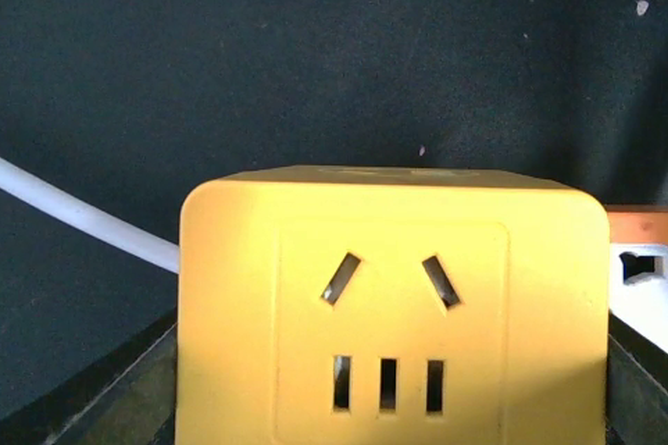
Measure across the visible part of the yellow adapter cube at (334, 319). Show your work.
Physical span ≈ 5.7 cm
Opposite edges: (179, 319), (607, 319)
Span in pixels = 607 − 179 = 428 px
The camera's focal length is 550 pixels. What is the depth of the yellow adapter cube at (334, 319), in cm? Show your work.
Distance = focal length × physical span / span in pixels = 550 × 5.7 / 428 = 7.3 cm
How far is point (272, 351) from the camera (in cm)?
7.3
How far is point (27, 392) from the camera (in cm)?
16.4
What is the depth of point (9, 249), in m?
0.167
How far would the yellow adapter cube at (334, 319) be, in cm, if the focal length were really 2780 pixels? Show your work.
Distance = focal length × physical span / span in pixels = 2780 × 5.7 / 428 = 37.0 cm
